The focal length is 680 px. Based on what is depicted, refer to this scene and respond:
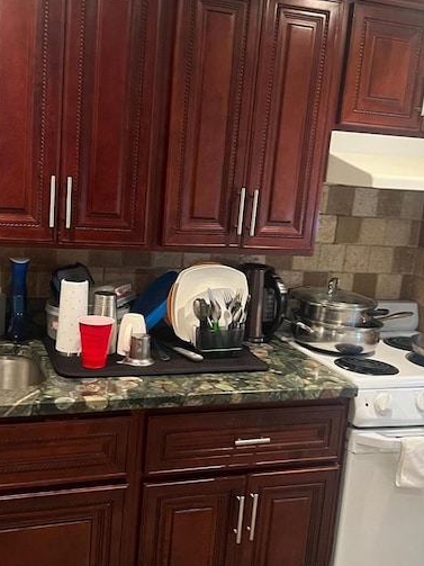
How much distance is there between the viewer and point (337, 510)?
2.26 m

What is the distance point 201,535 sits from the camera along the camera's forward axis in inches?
83.5

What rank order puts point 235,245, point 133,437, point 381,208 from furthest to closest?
point 381,208 > point 235,245 > point 133,437

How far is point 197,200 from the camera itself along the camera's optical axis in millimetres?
2266

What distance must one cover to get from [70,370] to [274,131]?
105cm

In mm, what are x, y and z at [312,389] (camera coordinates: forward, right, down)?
(2111, 310, 332)

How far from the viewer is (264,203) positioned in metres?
2.35

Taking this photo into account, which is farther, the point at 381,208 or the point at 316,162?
the point at 381,208

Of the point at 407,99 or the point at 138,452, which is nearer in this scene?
the point at 138,452

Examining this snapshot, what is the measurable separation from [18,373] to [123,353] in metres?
0.37

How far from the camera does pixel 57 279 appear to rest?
2.29m

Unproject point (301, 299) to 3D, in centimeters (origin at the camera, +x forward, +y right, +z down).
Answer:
(262, 35, 7)

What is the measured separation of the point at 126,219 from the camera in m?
2.20

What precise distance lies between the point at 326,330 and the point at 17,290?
3.71ft

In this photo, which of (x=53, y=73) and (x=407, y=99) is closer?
(x=53, y=73)

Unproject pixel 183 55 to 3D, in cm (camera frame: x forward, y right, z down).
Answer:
(215, -9, -72)

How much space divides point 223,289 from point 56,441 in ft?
2.65

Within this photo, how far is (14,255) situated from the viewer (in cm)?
243

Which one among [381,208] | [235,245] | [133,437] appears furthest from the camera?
[381,208]

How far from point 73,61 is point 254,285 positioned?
3.26 ft

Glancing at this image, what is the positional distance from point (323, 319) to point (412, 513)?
2.43 feet

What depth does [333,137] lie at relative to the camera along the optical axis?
2395mm

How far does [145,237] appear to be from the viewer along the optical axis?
2232 millimetres
